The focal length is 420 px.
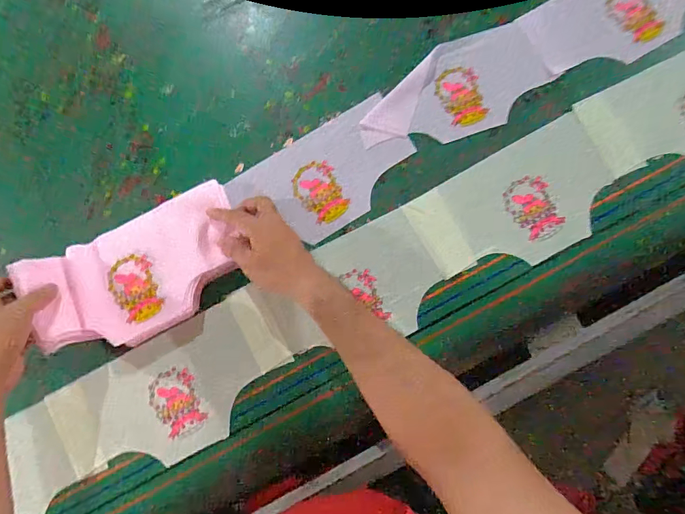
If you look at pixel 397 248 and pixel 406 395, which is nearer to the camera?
pixel 406 395

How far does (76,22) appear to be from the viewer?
23.98 inches

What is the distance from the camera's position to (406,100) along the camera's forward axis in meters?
0.572

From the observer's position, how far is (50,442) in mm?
542

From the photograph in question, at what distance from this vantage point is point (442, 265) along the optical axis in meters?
0.545

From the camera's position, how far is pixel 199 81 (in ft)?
1.931

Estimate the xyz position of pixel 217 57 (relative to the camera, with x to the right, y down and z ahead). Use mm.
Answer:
(-175, -281, 594)

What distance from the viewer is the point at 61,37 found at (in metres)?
0.607

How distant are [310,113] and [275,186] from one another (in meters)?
0.113

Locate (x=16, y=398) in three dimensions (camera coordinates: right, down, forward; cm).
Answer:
(-43.4, 18.9, 56.3)

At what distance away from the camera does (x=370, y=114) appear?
56.9cm

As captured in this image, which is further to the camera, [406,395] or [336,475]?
[336,475]

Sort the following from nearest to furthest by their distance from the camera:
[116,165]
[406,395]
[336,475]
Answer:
[406,395] < [336,475] < [116,165]

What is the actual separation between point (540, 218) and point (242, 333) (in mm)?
410

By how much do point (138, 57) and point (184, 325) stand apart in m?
0.383

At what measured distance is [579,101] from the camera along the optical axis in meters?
0.561

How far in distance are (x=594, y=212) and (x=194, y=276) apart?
0.521 m

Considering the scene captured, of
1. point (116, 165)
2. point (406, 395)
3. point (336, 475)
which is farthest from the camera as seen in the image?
point (116, 165)

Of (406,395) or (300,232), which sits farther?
(300,232)

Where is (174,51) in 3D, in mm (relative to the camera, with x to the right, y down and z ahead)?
(-238, -290, 597)

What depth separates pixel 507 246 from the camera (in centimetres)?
54.2

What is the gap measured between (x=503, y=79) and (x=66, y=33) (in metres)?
0.620

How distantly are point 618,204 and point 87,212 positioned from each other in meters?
0.713
